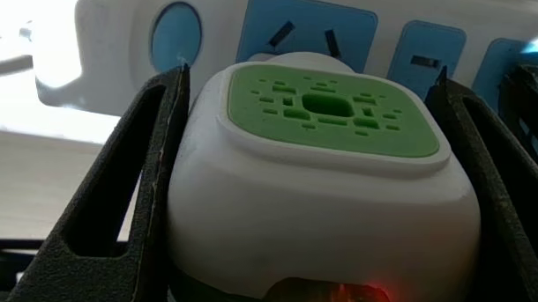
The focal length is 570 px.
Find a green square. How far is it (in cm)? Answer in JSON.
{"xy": [325, 110], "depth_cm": 9.0}
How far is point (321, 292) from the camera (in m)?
0.076
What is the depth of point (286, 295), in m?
0.076
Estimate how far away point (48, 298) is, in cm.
6.7
